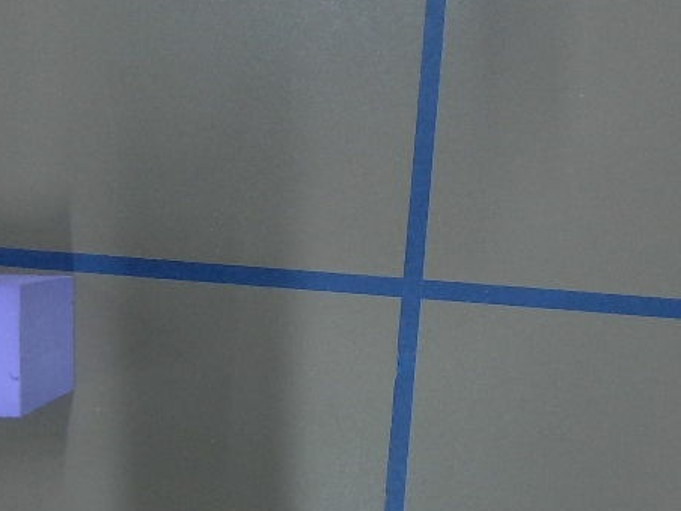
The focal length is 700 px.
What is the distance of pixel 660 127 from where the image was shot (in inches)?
14.14

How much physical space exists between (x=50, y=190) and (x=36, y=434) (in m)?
0.131

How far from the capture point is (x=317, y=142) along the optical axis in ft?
1.188

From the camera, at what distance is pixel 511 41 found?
0.359 meters

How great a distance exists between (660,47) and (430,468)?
0.246 meters

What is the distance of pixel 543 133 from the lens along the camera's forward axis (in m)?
0.360

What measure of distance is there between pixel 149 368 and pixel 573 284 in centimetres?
22.6

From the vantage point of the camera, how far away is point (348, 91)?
1.185 feet

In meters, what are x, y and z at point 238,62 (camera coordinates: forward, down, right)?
(0.362, -0.101, -0.053)

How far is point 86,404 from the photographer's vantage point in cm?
36.8

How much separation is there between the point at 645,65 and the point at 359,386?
221 millimetres

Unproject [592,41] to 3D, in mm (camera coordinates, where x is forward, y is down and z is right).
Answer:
(358, -109, 129)

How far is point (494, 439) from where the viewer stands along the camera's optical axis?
365 mm

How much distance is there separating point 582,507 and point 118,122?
1.034 ft

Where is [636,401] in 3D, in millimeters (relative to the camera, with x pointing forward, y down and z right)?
(363, 75, 152)

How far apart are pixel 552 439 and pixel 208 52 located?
27.0 cm

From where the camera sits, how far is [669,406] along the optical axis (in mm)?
363

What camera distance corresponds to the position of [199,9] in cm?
36.1
